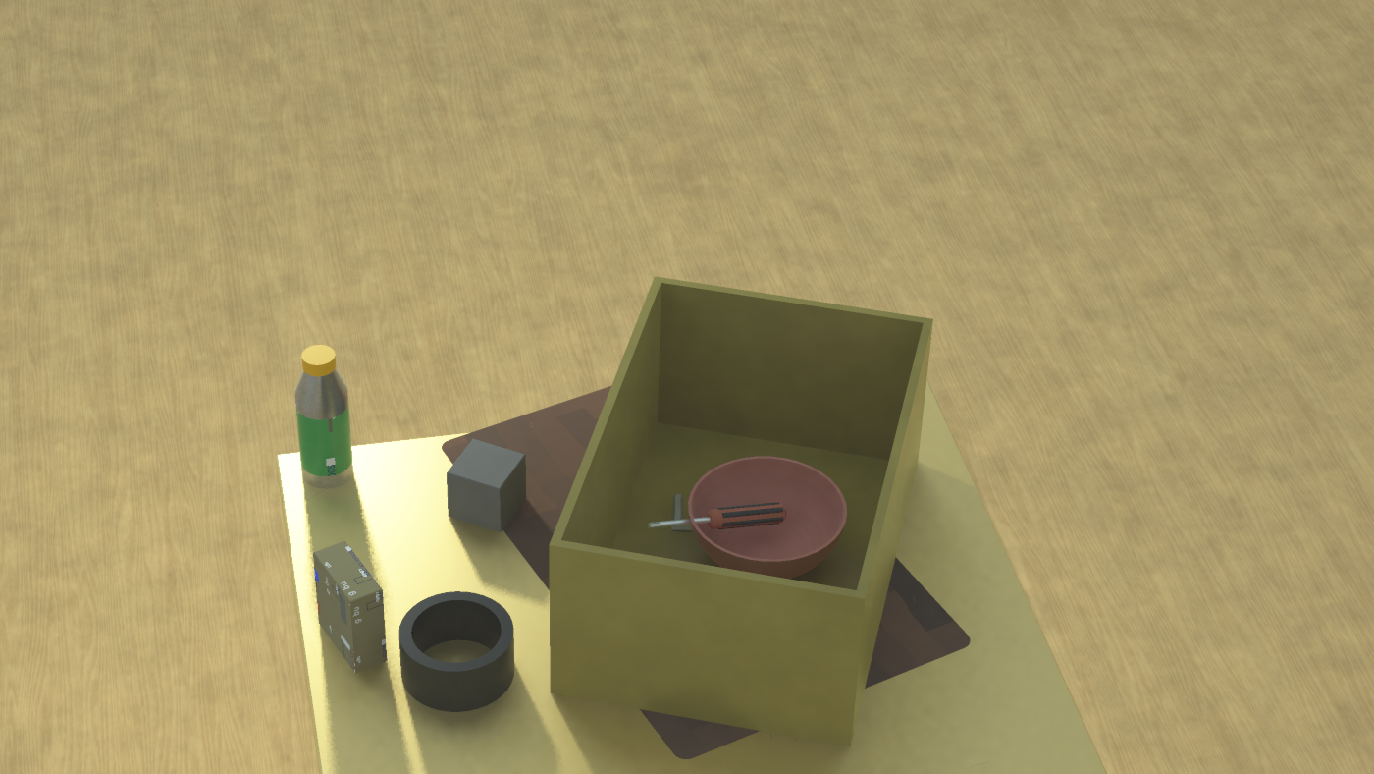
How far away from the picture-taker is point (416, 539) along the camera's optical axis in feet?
7.712

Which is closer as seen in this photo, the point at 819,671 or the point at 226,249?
the point at 819,671

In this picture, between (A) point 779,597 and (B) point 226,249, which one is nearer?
(A) point 779,597

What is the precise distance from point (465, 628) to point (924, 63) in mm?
2564

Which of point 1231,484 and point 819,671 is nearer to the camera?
point 819,671

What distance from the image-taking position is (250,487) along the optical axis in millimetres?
3663

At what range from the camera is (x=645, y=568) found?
6.856ft

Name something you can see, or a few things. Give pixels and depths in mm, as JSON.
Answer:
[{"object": "bottle", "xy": [323, 420], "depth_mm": 2351}, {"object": "block", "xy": [486, 485], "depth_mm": 2331}]

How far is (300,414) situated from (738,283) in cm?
178.2

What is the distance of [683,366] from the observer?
2436 mm

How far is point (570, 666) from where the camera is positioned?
217.8 cm

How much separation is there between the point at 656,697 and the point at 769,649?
123 millimetres

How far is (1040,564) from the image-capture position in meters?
3.582

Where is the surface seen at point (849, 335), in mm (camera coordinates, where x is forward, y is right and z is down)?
(2371, 149, -47)

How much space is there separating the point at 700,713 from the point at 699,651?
0.072 meters

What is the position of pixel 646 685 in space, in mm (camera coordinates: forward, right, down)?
(2172, -34, 250)

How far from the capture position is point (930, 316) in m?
4.020

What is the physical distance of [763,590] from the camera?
2.077 meters
